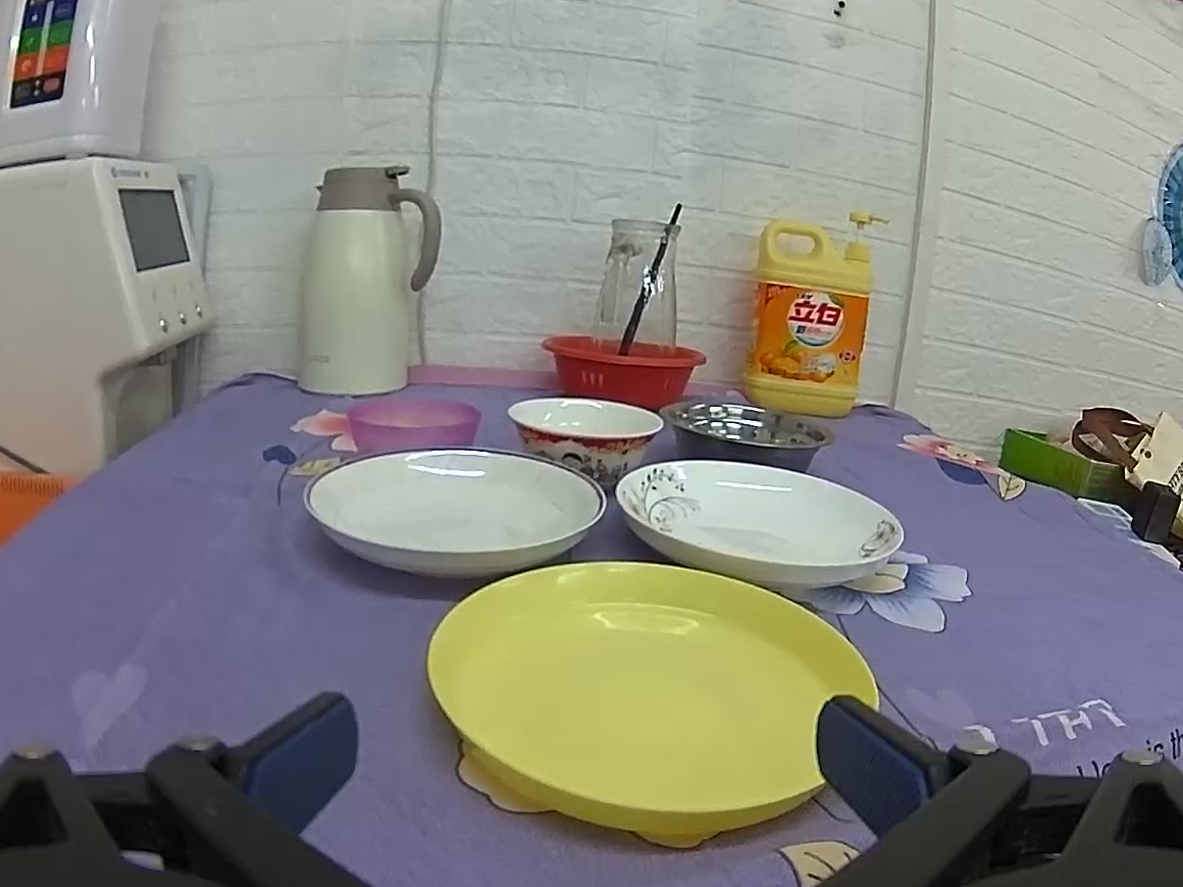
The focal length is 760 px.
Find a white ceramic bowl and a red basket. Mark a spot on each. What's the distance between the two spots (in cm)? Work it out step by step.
White ceramic bowl: at (776, 528), depth ≈ 49.7 cm
Red basket: at (652, 376), depth ≈ 79.1 cm
Gap across the image ≈ 16.8 cm
Depth gap = 79.1 - 49.7 = 29.4 cm
Total distance = √(gap across the image² + depth gap²) = √(16.8² + 29.4²) = 33.9 cm
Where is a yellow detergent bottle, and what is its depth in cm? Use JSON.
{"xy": [805, 363], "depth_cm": 88.6}
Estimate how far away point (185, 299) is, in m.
0.762
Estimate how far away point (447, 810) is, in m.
0.235
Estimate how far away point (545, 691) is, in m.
0.302
